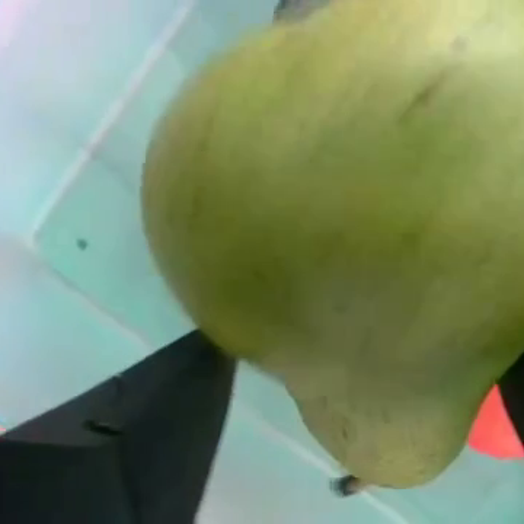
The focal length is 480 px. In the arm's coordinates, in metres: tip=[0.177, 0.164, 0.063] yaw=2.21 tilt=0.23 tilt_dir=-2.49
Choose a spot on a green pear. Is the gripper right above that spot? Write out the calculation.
Green pear: pixel (405, 220)
Going straight down, the gripper lands at: (375, 339)
Gap right in the image ≈ 0.001 m
Gap up in the image ≈ 0.029 m
Image right, in the arm's axes = (cos(yaw), sin(yaw)) = (cos(2.21), sin(2.21)) = (-0.597, 0.803)
Image up, in the arm's axes = (-sin(yaw), cos(yaw)) = (-0.803, -0.597)
Move = gap right × image right + gap up × image up = 0.001 × (-0.597, 0.803) + 0.029 × (-0.803, -0.597) = (-0.024, -0.017) m
Goal = tip + move = (0.177, 0.164) + (-0.024, -0.017) = (0.153, 0.147) m
Distance to move = √((-0.024)² + (-0.017)²) = 0.029 m
Lined up (within 0.02 m)? 0.029 ≥ 0.02, so no
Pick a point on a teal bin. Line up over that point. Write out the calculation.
Teal bin: pixel (41, 220)
Going straight down, the gripper lands at: (375, 339)
Gap right in the image ≈ -0.120 m
Gap up in the image ≈ 0.024 m
Image right, in the arm's axes = (cos(yaw), sin(yaw)) = (cos(2.21), sin(2.21)) = (-0.597, 0.803)
Image up, in the arm's axes = (-sin(yaw), cos(yaw)) = (-0.803, -0.597)
Move = gap right × image right + gap up × image up = -0.120 × (-0.597, 0.803) + 0.024 × (-0.803, -0.597) = (0.052, -0.111) m
Goal = tip + move = (0.177, 0.164) + (0.052, -0.111) = (0.229, 0.053) m
Distance to move = √(0.052² + (-0.111)²) = 0.123 m
Lined up to begin with (within 0.02 m)? 0.123 ≥ 0.02, so no
